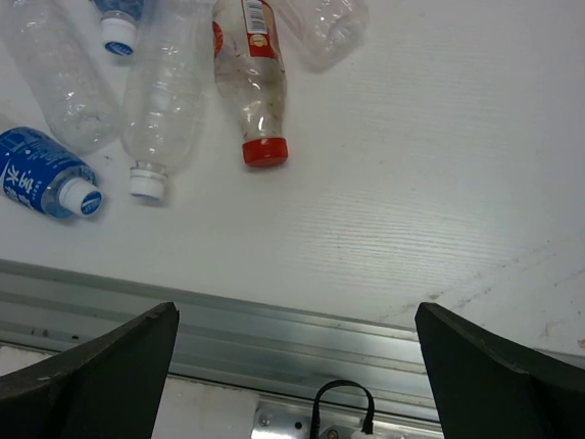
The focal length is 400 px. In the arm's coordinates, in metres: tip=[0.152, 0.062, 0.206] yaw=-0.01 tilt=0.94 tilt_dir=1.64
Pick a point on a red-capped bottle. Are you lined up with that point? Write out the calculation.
Red-capped bottle: at (254, 92)
Where the gripper would land if lowered vertically: (322, 295)
Offset right in the image ≈ -0.054 m
Offset up in the image ≈ 0.174 m
Image right, in the arm's axes = (cos(yaw), sin(yaw)) = (cos(-0.01), sin(-0.01)) = (1.000, -0.010)
Image up, in the arm's axes = (-sin(yaw), cos(yaw)) = (0.010, 1.000)
Move = offset right × image right + offset up × image up = -0.054 × (1.000, -0.010) + 0.174 × (0.010, 1.000) = (-0.052, 0.175) m
Goal = tip + move = (0.152, 0.062) + (-0.052, 0.175) = (0.100, 0.237) m
Distance to move = √((-0.052)² + 0.175²) = 0.183 m
Lined up (within 0.02 m)? 0.183 ≥ 0.02, so no
